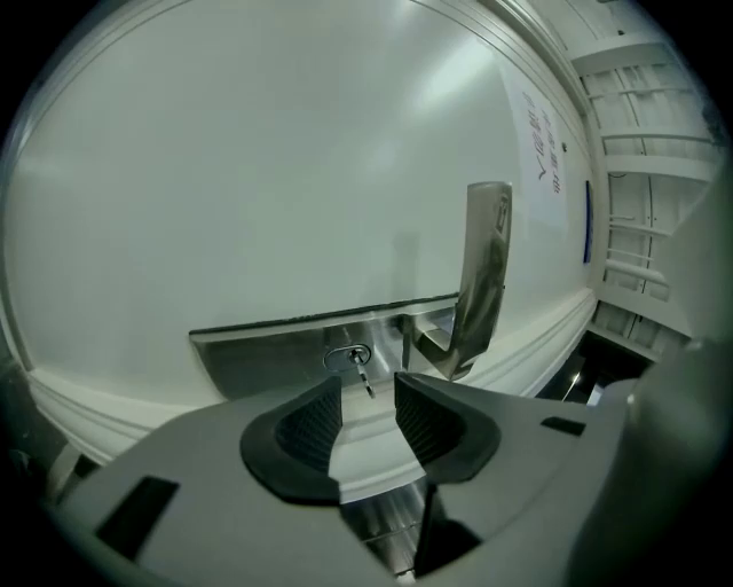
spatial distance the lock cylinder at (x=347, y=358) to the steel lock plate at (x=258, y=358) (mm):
68
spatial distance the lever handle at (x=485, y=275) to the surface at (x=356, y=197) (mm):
97
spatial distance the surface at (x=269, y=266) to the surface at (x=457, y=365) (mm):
142
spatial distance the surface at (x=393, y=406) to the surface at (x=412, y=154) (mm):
216
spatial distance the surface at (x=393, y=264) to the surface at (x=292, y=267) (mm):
75
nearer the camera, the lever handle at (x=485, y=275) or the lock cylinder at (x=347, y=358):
lever handle
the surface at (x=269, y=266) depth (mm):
107
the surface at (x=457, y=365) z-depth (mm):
104
